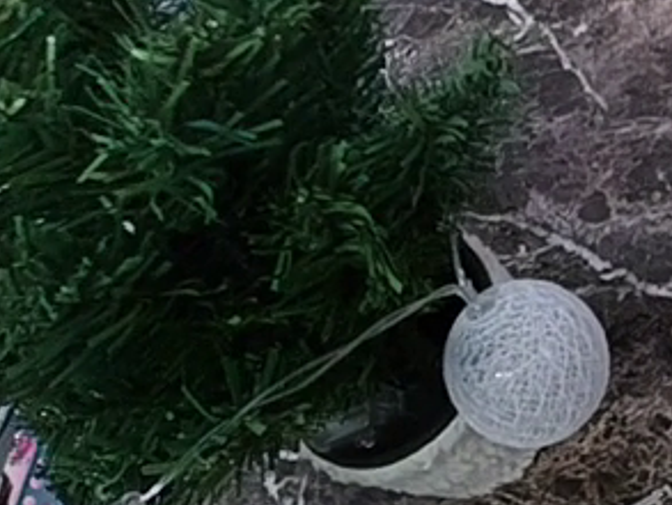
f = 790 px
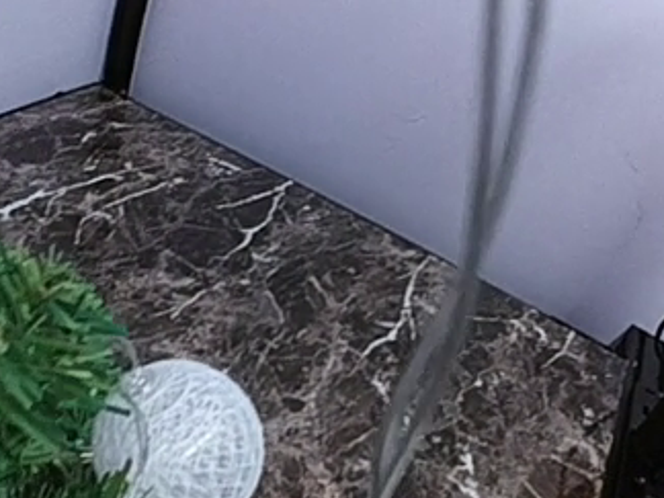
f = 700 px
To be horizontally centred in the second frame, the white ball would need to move right.
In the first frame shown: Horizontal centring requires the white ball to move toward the left.
